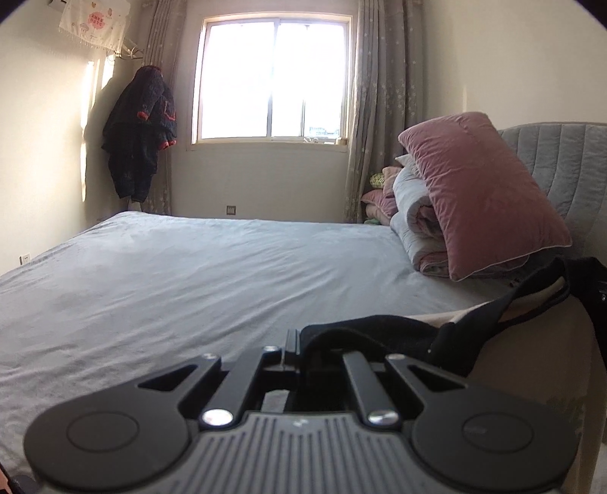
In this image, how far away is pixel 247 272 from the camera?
0.808 m

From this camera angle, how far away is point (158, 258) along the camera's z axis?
87.7 centimetres

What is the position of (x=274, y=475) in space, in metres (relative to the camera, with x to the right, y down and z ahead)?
(-0.005, 0.040, 0.044)

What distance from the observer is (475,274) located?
822 mm

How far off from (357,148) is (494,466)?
233.8 centimetres

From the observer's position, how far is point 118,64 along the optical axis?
1640mm

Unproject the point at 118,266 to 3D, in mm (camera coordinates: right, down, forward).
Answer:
(-595, -4, 793)

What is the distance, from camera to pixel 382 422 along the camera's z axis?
6.0 cm

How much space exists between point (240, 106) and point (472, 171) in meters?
2.212

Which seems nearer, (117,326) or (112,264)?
(117,326)

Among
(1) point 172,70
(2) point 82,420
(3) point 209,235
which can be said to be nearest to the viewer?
(2) point 82,420

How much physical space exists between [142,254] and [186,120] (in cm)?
184.8

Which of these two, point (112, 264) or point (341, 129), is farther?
point (341, 129)

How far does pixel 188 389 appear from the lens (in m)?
0.071

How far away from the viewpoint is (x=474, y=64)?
3.960 feet

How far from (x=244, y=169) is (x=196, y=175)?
45.7cm

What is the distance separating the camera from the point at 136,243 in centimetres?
102.8
